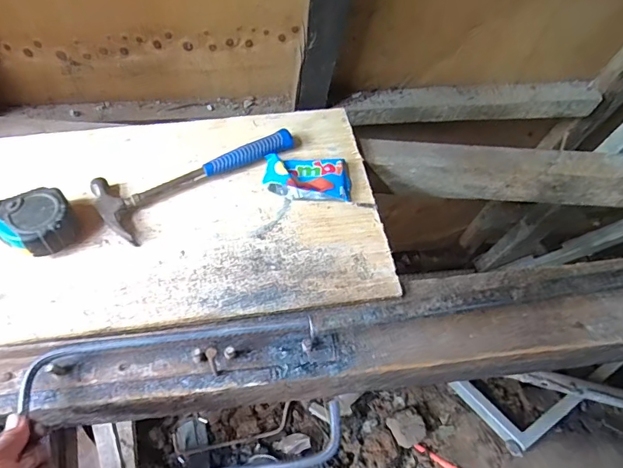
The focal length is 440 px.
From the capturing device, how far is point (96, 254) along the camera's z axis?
0.515 meters

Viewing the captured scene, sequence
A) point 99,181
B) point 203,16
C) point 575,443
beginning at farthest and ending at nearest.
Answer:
1. point 575,443
2. point 203,16
3. point 99,181

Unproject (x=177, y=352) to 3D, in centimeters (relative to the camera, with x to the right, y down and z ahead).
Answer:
(-14.5, 12.7, 46.4)

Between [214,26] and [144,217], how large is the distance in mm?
361

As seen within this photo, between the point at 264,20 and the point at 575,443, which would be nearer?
the point at 264,20

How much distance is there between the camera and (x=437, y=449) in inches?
47.85

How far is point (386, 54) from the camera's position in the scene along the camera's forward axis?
852 millimetres

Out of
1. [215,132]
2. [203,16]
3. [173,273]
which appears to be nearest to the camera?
[173,273]

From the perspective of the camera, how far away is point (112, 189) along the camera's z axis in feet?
1.855

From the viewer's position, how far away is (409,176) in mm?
680

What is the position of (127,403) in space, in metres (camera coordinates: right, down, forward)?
(-0.193, 0.177, 0.446)

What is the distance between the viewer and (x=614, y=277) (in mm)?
478

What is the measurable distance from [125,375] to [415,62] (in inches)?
29.69

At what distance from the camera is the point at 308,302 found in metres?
0.507

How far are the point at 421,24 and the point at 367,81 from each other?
0.139 metres

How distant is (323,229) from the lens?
561 millimetres

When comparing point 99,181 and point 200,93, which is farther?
point 200,93

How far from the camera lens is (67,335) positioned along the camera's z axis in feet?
1.494

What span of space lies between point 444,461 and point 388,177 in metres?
0.897

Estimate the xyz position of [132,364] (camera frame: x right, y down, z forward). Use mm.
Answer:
(-191, 138, 454)

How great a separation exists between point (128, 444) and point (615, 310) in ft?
3.548

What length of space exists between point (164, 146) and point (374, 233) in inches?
12.29
